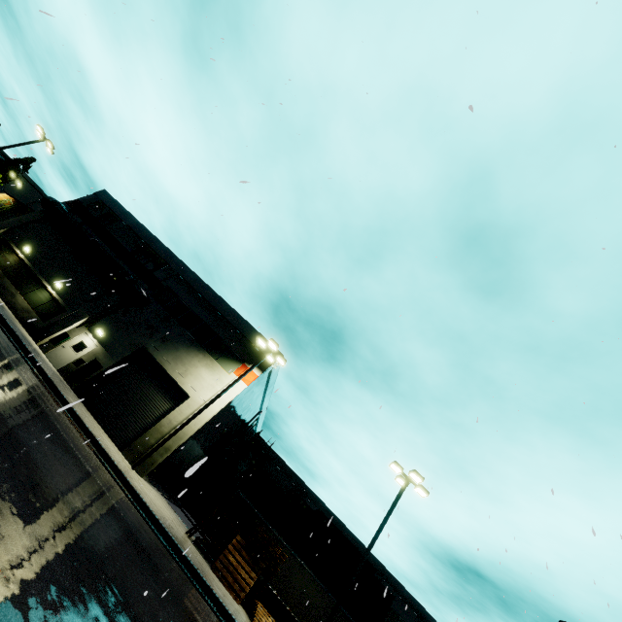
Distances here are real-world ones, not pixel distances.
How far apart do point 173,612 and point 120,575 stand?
2.00m

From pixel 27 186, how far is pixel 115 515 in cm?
9334

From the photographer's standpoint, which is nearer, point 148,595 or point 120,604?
point 120,604

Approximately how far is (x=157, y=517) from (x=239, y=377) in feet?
29.0

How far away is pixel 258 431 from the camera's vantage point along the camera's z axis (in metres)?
37.2

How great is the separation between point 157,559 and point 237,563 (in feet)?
28.2

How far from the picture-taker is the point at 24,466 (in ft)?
16.3

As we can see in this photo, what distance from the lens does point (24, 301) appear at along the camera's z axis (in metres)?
21.1

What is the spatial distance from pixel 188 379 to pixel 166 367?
165 centimetres

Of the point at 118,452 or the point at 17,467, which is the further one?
the point at 118,452

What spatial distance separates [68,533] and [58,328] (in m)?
20.4

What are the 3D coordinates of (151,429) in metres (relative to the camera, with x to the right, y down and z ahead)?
(-9.40, 6.94, 18.28)

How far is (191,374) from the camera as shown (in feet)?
67.8

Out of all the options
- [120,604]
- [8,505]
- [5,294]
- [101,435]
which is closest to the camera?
[8,505]

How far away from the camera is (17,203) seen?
156ft

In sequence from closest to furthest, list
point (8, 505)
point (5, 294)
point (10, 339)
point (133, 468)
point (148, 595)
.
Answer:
point (8, 505) < point (148, 595) < point (10, 339) < point (133, 468) < point (5, 294)

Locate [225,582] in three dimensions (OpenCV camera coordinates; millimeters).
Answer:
(-3832, 12242, 14016)

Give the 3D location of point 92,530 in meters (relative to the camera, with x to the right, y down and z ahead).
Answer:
(-3.94, 3.96, 5.62)

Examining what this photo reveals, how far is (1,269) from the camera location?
22203 mm

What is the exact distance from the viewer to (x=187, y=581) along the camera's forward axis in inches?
375

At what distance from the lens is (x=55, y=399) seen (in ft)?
39.5

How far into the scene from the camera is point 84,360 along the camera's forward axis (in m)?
19.7
